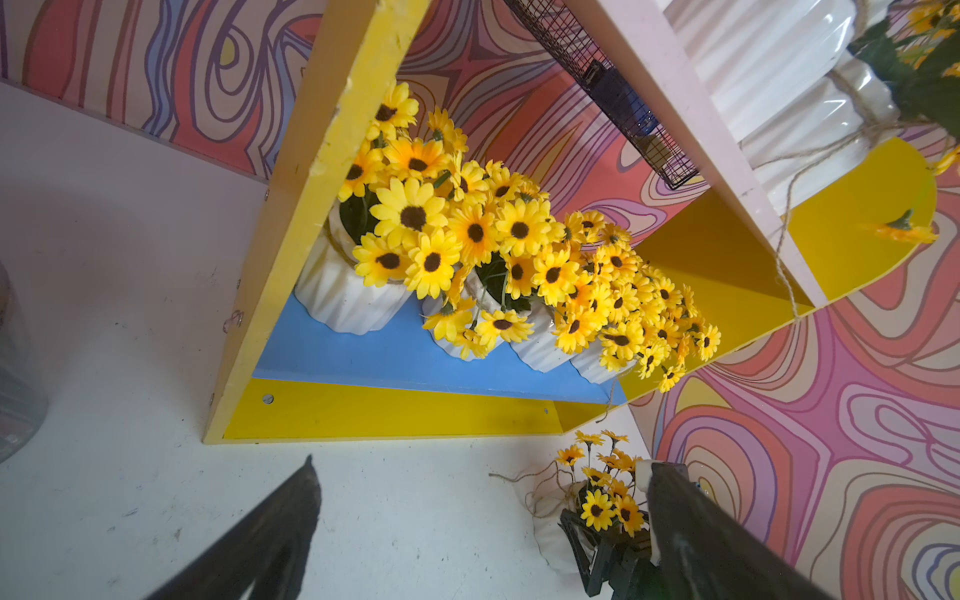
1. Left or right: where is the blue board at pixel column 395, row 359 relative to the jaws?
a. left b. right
a. left
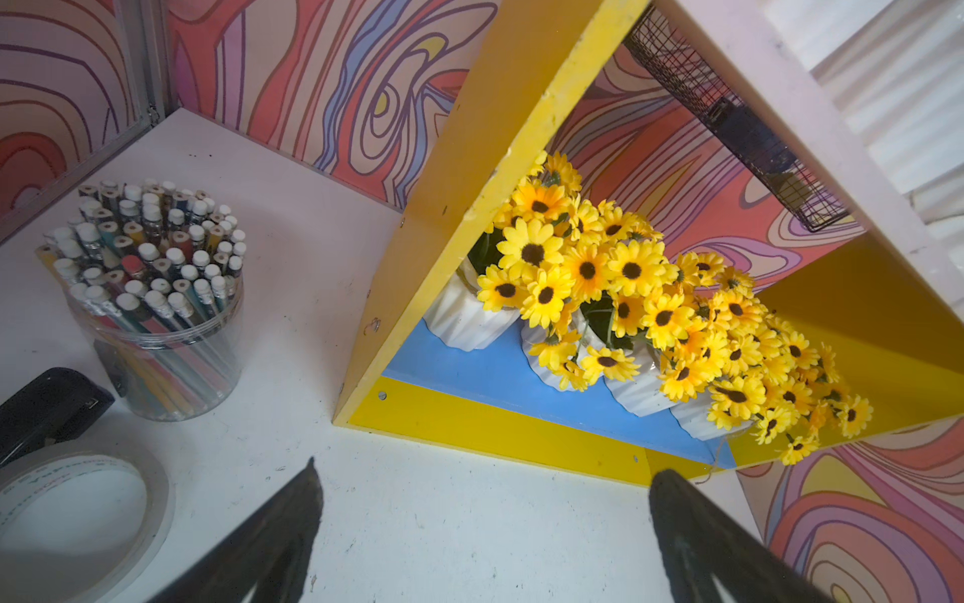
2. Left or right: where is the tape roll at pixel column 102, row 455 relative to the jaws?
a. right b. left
b. left
